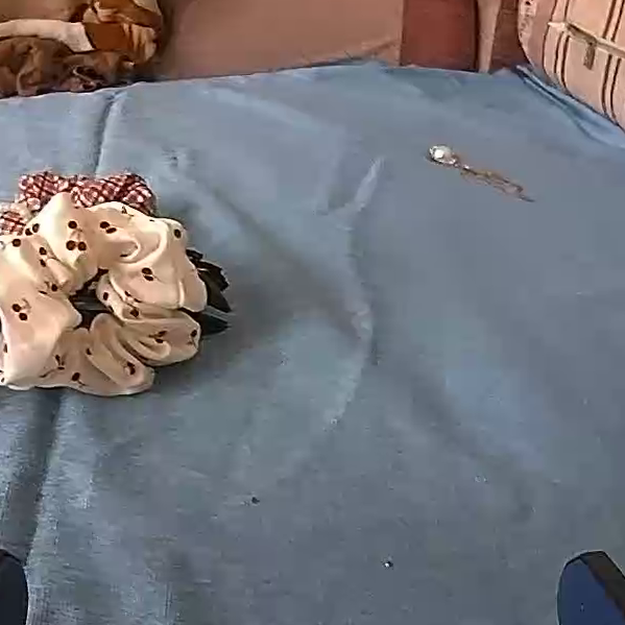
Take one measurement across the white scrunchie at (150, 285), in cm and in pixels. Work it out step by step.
Physical size: about 7.1 cm
Edge pixels: (83, 392), (98, 205)
Apparent size = sqrt((98 - 83)^2 + (392 - 205)^2) = 188 px
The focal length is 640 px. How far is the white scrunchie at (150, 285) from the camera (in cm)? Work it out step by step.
Distance from the camera = focal length * physical size / apparent size = 640 * 7.1 / 188 = 24.2 cm
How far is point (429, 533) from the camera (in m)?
0.20
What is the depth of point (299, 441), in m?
0.23
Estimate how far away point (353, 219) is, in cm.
36.1
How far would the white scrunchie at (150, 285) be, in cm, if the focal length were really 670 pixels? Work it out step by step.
Distance from the camera = focal length * physical size / apparent size = 670 * 7.1 / 188 = 25.3 cm
